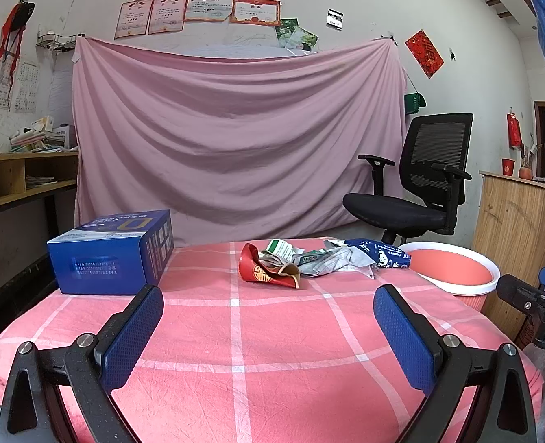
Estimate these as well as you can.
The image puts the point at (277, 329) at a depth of 8.8 inches.
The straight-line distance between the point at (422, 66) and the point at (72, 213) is 95.3 inches.
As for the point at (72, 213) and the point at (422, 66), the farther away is the point at (422, 66).
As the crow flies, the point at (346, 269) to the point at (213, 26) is 52.0 inches.
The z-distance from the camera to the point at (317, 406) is 5.1 inches.
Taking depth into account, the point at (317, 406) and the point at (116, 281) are 9.7 inches apart.
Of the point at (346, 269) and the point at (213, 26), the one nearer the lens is the point at (346, 269).
